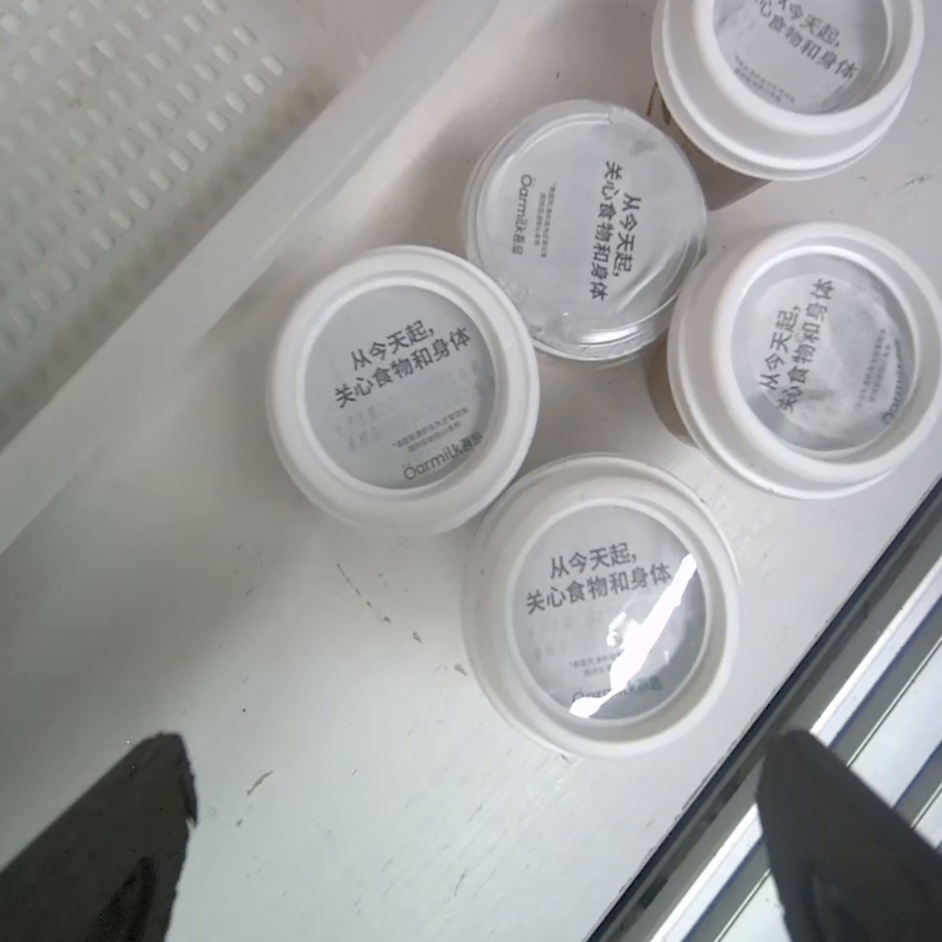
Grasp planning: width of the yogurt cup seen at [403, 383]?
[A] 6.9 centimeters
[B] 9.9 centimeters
[A] 6.9 centimeters
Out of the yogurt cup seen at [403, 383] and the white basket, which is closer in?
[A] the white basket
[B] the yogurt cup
[B] the yogurt cup
